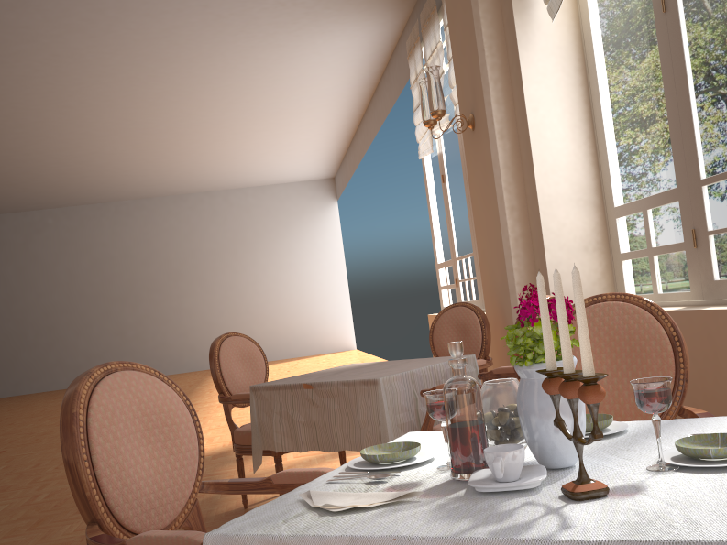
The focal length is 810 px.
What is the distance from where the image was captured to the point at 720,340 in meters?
3.02

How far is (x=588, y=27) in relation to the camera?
165 inches

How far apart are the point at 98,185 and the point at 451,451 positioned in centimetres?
1584

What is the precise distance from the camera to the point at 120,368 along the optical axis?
1811 mm

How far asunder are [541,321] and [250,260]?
17.6 meters

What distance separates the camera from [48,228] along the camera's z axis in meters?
18.1

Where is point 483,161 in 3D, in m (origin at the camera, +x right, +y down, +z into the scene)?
(0.67, -0.62, 4.59)

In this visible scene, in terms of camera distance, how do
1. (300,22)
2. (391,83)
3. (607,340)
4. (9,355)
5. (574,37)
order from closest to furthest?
(607,340), (574,37), (300,22), (391,83), (9,355)

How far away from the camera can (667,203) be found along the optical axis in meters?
3.60

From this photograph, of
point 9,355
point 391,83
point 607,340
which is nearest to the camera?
point 607,340

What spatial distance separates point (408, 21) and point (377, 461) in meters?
8.04

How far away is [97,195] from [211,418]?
9.96 metres

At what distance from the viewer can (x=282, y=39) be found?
9041mm

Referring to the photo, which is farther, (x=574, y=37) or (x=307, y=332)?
(x=307, y=332)

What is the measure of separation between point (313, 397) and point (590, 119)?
208cm

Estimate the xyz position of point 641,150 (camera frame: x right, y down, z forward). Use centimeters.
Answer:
(130, -57, 380)

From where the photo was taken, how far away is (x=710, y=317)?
3.07 metres

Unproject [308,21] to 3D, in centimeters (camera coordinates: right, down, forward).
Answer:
(-57, -262, 858)

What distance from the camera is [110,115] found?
36.7ft

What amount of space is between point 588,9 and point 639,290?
1.46 meters

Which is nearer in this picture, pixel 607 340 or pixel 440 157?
pixel 607 340

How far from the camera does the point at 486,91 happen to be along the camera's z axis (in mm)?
4426
